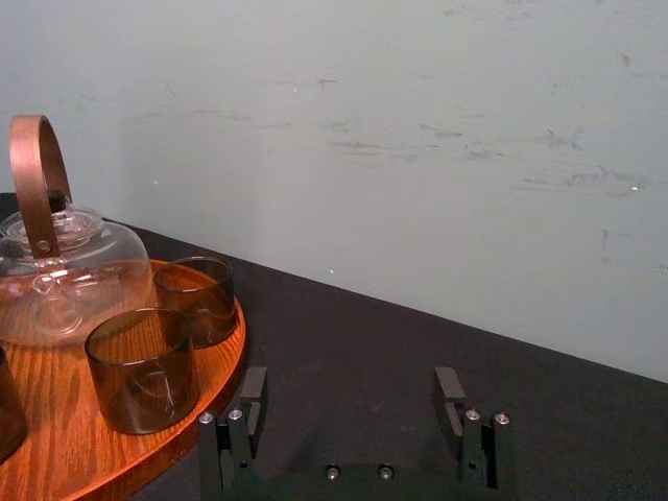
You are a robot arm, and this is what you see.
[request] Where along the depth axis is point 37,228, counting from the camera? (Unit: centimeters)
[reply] 30.5 centimeters
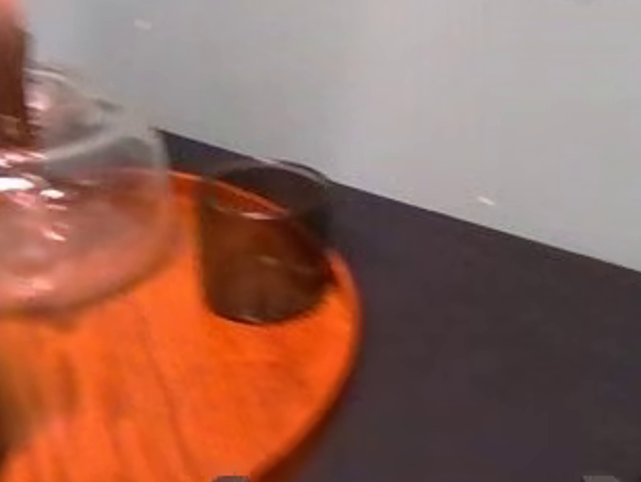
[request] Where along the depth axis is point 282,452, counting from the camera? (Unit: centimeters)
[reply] 29.4 centimeters
